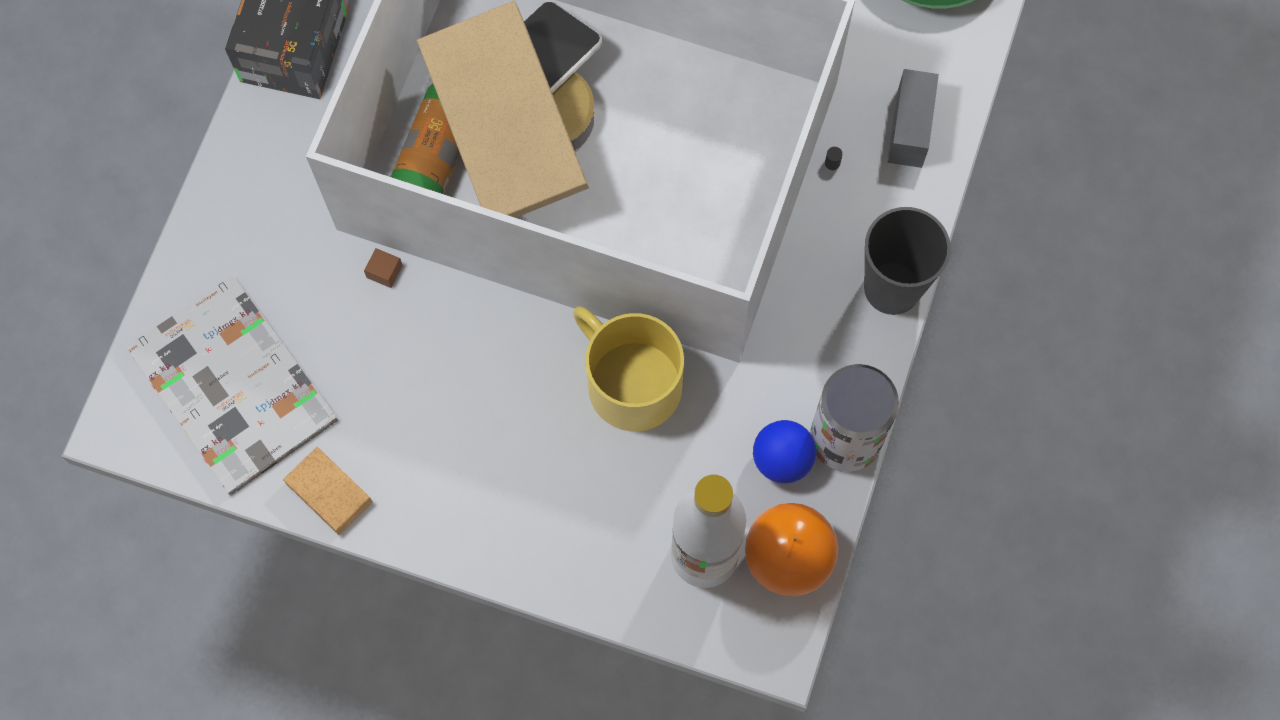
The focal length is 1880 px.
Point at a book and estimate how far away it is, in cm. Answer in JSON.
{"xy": [231, 385], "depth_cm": 171.6}
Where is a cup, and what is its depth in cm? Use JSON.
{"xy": [903, 258], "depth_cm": 174.8}
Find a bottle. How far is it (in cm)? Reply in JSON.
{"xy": [708, 533], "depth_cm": 151.2}
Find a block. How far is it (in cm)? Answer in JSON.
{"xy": [383, 268], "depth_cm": 174.2}
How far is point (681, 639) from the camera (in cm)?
165.7
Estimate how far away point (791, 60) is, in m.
1.795
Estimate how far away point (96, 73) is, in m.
2.686
